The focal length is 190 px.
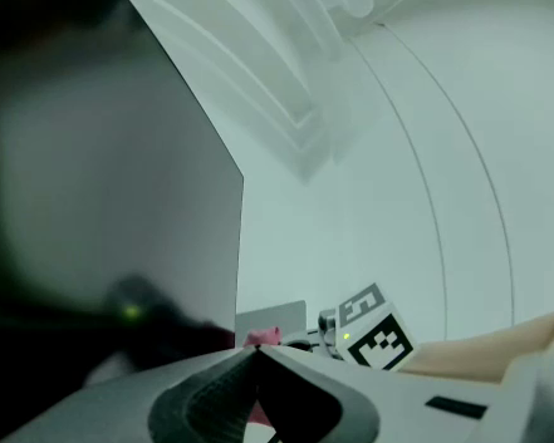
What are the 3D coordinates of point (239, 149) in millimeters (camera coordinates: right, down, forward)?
(-117, -234, 598)

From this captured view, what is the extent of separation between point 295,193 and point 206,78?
23.13 inches

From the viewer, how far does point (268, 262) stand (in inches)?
23.04

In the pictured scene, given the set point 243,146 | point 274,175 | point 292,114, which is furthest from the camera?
point 292,114

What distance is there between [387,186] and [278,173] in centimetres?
46.8

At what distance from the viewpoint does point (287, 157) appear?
907 mm

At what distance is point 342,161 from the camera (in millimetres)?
891

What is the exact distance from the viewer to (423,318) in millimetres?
593

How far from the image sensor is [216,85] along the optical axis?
1.892 feet

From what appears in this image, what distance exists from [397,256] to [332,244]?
27.6 cm

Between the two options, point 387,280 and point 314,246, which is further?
point 314,246

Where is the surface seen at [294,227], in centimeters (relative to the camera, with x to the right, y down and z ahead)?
(7.5, 2.6, 81.4)

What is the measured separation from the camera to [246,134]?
66.2cm

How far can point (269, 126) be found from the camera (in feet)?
2.75

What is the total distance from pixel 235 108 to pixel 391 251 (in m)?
0.80

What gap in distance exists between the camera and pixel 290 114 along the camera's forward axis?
975 millimetres

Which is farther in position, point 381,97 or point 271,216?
point 381,97

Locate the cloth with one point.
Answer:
(261, 338)
